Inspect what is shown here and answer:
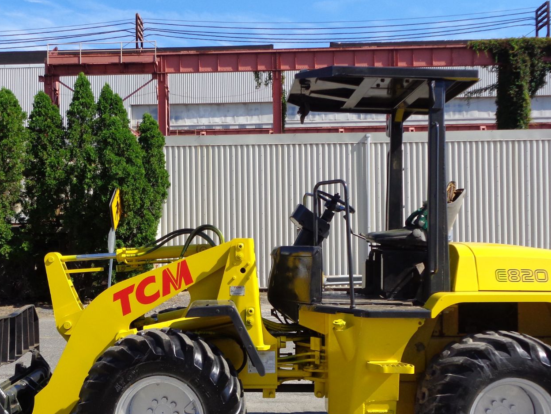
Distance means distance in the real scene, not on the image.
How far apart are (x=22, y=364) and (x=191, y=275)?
179 cm

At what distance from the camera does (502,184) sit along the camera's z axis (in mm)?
17316

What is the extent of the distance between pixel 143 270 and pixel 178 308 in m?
7.59

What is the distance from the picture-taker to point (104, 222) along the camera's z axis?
14.0 metres

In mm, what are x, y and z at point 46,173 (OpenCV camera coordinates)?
(-5242, -767, 14006)

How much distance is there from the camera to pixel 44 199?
46.4ft

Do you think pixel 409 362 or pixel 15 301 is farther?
pixel 15 301

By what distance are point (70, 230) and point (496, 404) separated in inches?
463

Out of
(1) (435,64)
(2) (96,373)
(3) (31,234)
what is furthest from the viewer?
(1) (435,64)

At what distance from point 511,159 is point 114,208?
13.2m

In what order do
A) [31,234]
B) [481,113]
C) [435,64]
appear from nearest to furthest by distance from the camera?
[31,234] → [435,64] → [481,113]

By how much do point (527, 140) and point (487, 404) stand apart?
1464 centimetres

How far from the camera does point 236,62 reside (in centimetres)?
2121

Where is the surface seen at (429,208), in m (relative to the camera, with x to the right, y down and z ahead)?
(1.04, 0.02, 4.29)

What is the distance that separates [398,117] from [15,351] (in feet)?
12.3

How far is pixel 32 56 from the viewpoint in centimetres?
5148

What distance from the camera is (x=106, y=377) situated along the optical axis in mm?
3845

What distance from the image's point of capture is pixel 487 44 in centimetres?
2065

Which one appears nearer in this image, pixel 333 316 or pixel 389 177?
pixel 333 316

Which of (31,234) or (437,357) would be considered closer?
(437,357)

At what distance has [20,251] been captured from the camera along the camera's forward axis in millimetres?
13929

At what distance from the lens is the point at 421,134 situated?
56.2 ft

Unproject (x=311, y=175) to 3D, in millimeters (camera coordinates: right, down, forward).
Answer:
(947, -845, 16964)
